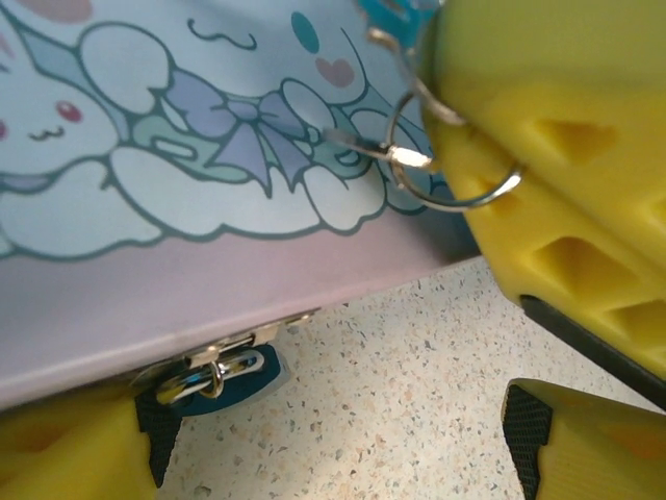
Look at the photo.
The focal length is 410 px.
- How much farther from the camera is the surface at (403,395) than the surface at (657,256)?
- Something like 12.2 centimetres.
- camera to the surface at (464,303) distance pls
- Roughly 21.2 centimetres.
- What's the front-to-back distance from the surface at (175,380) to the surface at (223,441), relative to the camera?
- It's 3.0 centimetres deeper.
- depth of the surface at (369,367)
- The surface at (369,367) sits about 15.4 centimetres away.
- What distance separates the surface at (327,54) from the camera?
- 6.9 centimetres from the camera.
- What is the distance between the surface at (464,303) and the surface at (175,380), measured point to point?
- The distance is about 16.5 centimetres.
